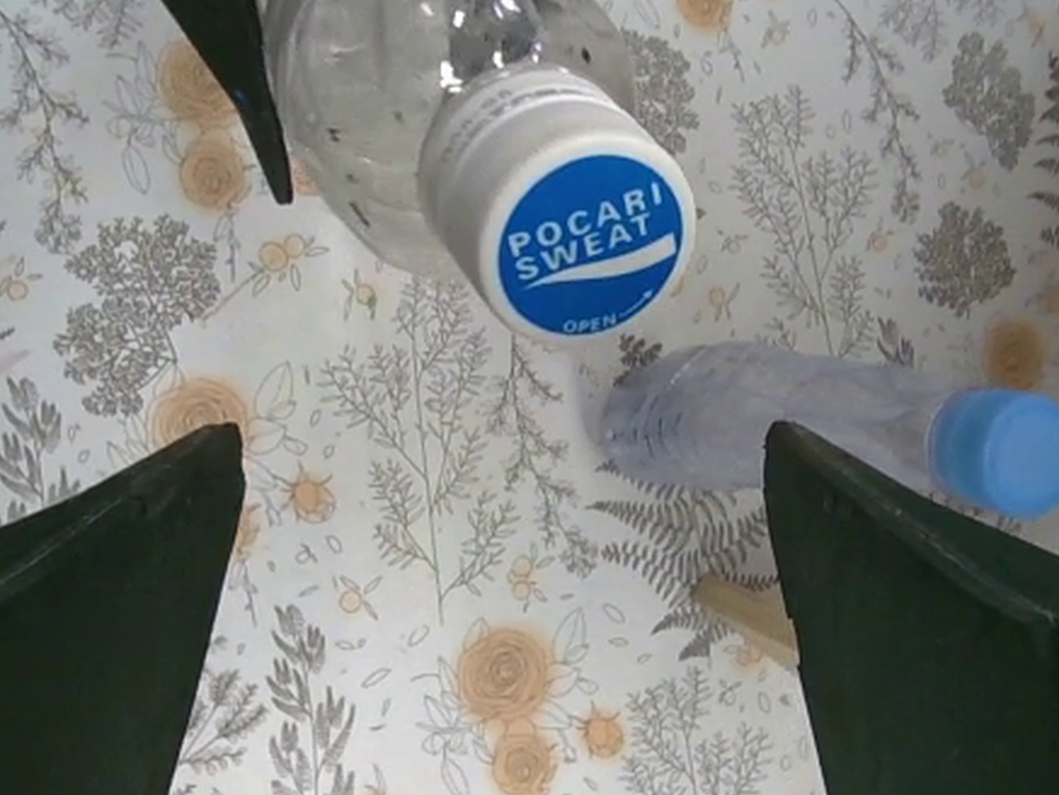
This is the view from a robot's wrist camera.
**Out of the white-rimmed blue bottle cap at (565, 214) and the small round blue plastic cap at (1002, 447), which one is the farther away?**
The small round blue plastic cap is the more distant one.

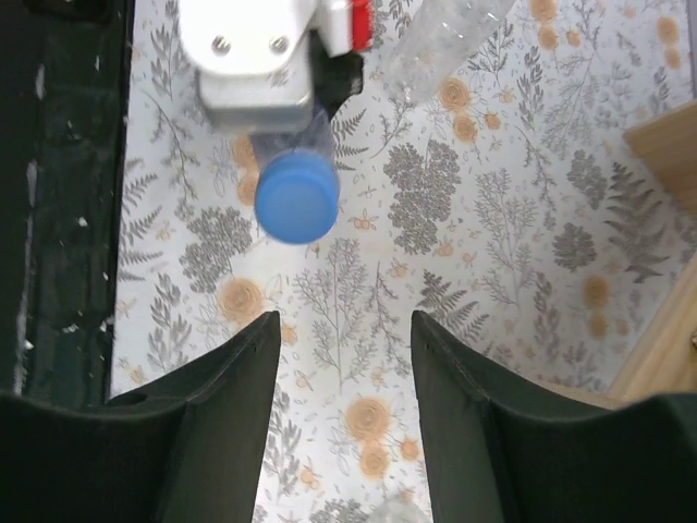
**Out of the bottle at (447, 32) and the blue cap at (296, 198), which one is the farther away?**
The bottle is the more distant one.

